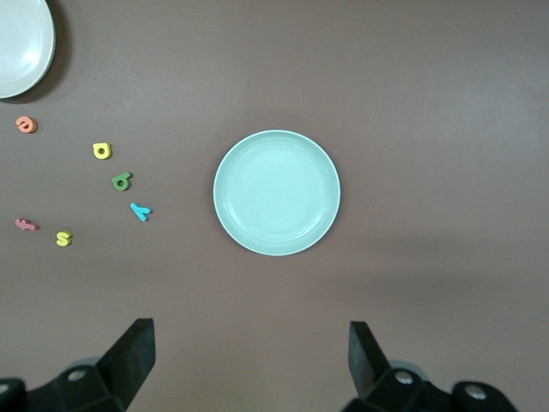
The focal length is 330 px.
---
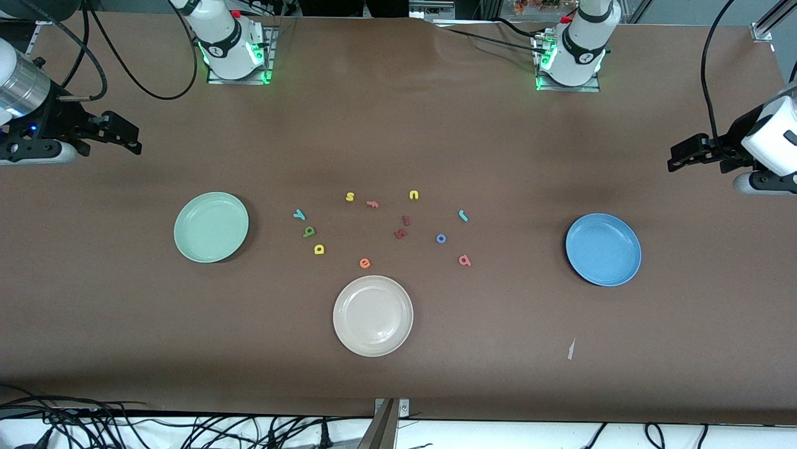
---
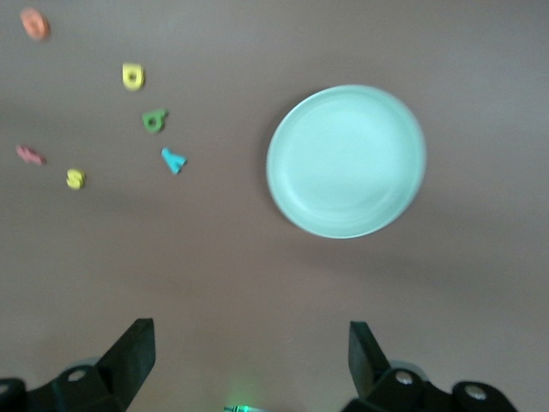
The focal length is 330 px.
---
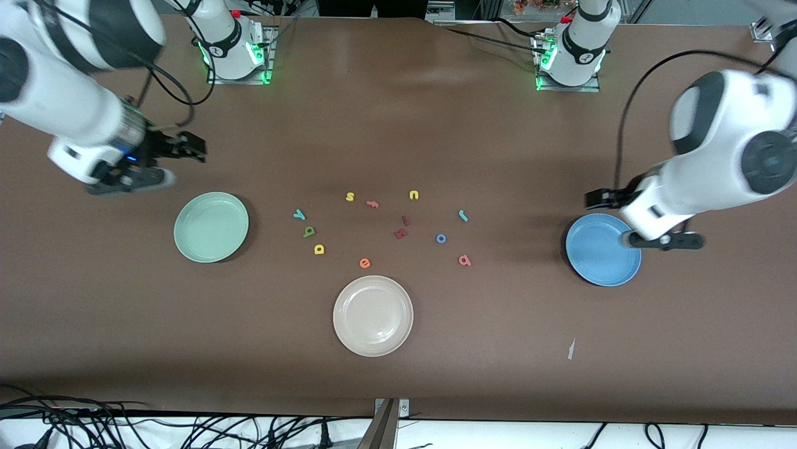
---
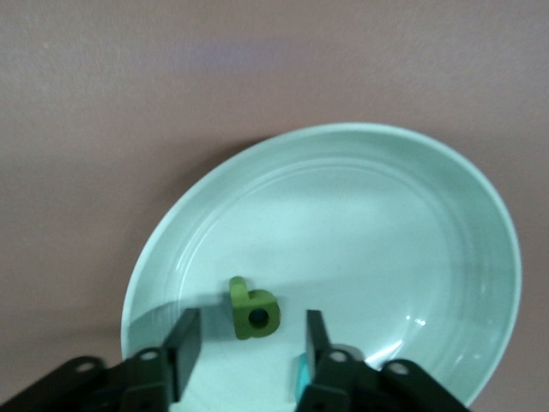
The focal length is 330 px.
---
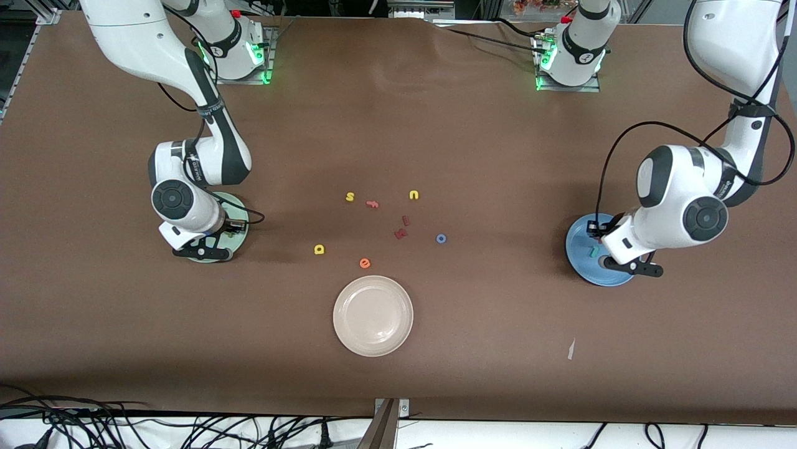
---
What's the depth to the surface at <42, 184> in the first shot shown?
~0.552m
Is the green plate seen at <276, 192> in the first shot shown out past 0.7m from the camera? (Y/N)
N
